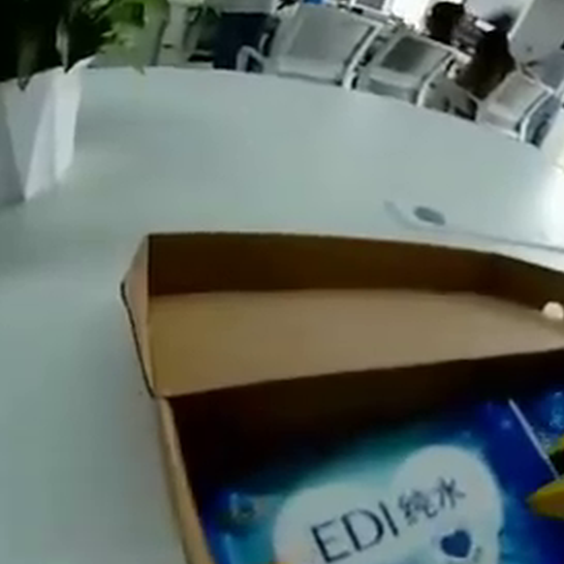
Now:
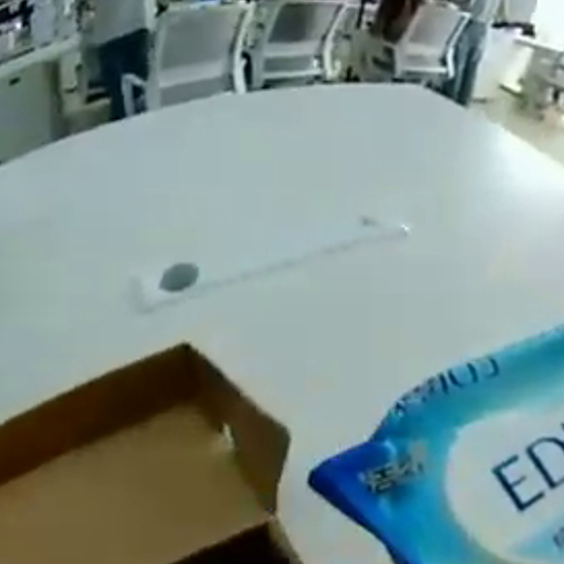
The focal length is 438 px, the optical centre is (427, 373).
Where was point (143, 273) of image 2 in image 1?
[394, 202]
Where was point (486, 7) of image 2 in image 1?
[563, 85]
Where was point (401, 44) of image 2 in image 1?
[486, 101]
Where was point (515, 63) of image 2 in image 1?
out of view
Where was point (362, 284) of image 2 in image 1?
hidden
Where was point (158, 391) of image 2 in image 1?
[466, 275]
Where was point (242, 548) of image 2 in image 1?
out of view
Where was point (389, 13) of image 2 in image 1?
[481, 69]
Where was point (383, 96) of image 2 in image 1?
[512, 145]
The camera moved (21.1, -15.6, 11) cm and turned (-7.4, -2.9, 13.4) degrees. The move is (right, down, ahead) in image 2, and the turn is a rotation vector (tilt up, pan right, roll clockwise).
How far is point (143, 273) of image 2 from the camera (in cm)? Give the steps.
Match in image 1: (394, 202)
Lens distortion: too large to triangulate
Depth ≈ 35.9 cm
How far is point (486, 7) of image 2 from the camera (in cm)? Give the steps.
Match in image 1: (563, 85)
Lens distortion: too large to triangulate
Depth ≈ 223.2 cm
